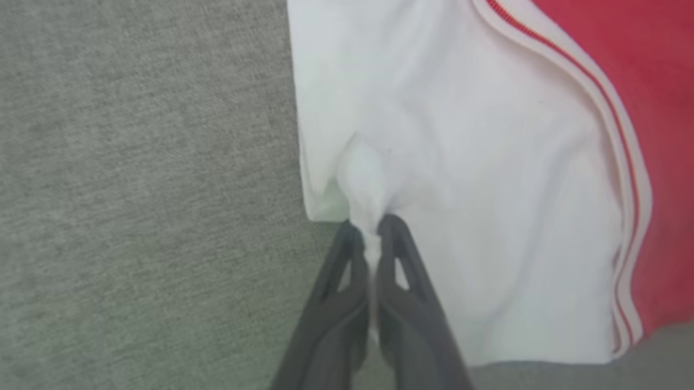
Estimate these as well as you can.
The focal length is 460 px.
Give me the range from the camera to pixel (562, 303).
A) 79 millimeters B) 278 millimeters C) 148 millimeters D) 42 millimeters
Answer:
C) 148 millimeters
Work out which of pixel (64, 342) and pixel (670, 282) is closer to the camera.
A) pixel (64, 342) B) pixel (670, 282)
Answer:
A) pixel (64, 342)
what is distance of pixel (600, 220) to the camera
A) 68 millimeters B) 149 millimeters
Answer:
B) 149 millimeters
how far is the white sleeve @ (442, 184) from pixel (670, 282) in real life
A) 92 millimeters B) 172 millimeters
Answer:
A) 92 millimeters
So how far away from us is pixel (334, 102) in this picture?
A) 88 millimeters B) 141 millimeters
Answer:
B) 141 millimeters
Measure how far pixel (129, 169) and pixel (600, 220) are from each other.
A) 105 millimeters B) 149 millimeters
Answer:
B) 149 millimeters
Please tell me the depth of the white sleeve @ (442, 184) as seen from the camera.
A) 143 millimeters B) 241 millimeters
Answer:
A) 143 millimeters
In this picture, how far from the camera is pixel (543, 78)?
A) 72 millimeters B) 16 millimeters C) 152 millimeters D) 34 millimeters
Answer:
C) 152 millimeters
